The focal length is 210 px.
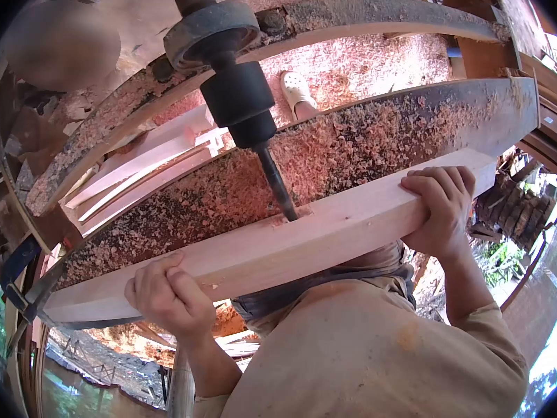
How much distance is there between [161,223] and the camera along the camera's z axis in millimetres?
277

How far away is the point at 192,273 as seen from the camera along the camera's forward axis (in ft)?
0.746

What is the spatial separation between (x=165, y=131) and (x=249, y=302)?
57.1 centimetres

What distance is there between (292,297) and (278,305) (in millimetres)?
38

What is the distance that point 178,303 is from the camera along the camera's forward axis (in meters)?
0.199

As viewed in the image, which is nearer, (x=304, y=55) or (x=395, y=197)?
(x=395, y=197)

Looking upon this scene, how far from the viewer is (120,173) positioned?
661 millimetres

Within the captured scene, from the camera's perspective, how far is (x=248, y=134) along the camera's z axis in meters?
0.203

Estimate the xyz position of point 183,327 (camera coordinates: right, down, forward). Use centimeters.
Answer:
(-10.9, 13.5, 20.0)

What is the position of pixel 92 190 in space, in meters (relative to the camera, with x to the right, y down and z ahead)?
(-0.788, -0.081, 0.646)

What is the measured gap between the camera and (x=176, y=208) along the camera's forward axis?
0.273 m

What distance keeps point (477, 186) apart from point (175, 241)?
0.467 metres

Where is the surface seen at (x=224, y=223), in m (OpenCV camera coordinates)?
(-0.077, 0.021, 0.295)

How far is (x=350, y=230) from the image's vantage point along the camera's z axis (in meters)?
0.222

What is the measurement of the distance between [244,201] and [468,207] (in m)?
0.307

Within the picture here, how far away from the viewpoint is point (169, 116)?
719 mm

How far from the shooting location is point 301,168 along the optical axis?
10.73 inches

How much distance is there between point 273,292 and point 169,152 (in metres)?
0.529

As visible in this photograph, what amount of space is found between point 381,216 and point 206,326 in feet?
0.799

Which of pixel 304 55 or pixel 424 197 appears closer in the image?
pixel 424 197
